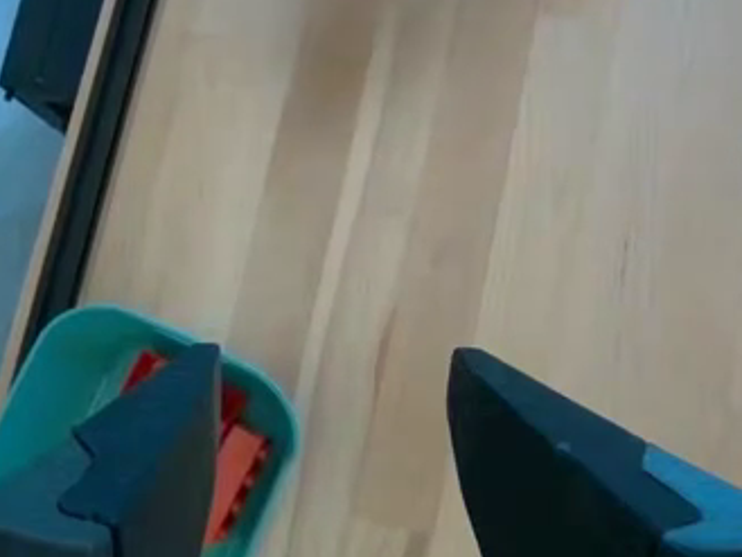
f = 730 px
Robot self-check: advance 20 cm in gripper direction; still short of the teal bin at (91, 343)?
yes
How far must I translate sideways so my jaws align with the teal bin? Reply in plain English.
The TCP must translate sideways to align with the teal bin, by 11.1 cm to the left.
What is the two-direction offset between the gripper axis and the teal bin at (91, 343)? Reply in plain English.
The sideways and vertical offset from the gripper's axis to the teal bin at (91, 343) is 11.1 cm to the left and 13.1 cm down.
